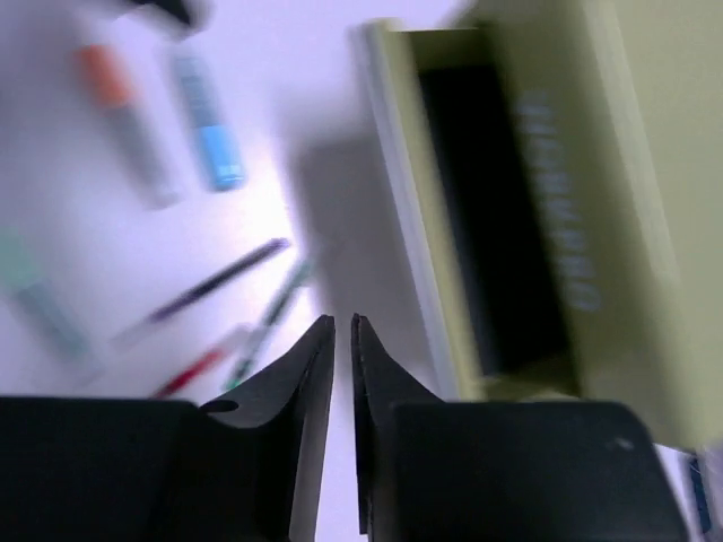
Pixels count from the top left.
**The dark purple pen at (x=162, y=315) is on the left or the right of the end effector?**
left

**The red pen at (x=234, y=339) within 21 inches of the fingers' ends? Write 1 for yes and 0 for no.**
1

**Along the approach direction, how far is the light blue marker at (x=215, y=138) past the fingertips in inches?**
approximately 8.5 inches

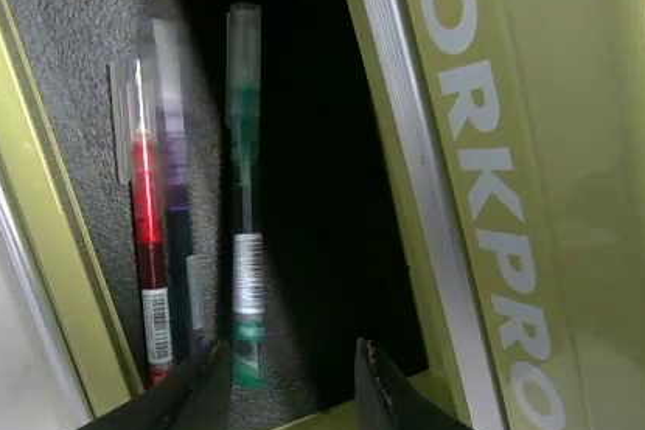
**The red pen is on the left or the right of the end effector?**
left

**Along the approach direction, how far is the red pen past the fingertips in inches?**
approximately 5.2 inches

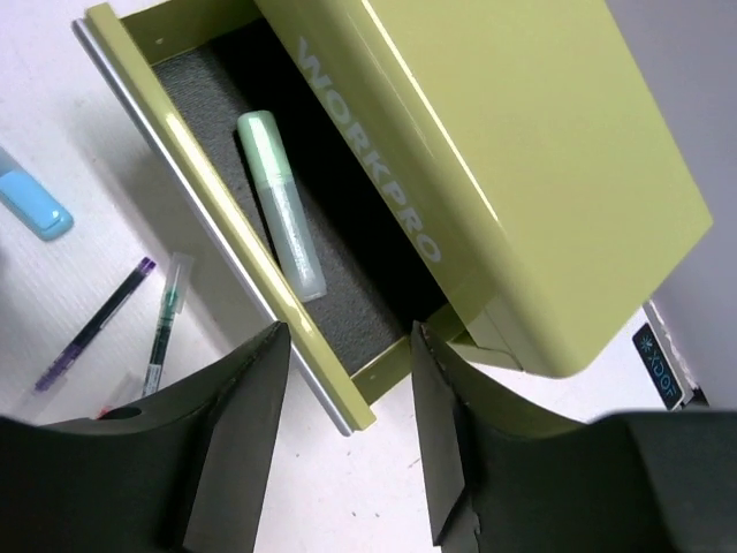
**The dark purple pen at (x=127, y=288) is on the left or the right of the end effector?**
left

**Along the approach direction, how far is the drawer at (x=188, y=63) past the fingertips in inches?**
approximately 7.5 inches

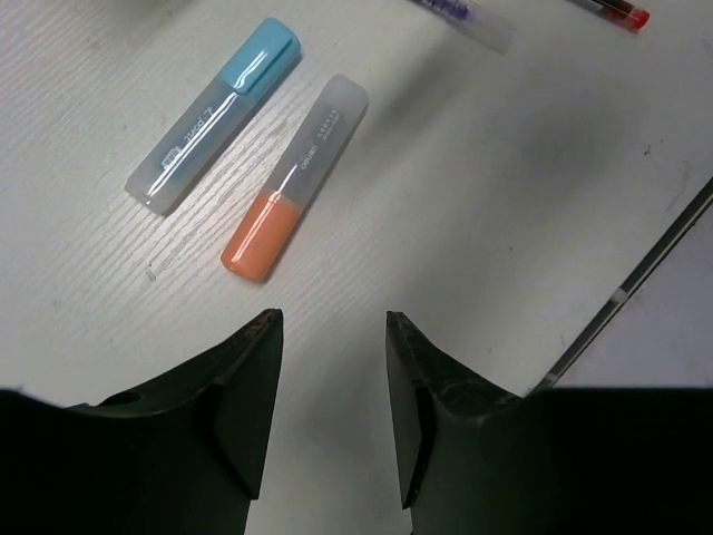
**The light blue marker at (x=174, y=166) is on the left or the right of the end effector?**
left

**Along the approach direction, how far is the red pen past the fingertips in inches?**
approximately 8.0 inches

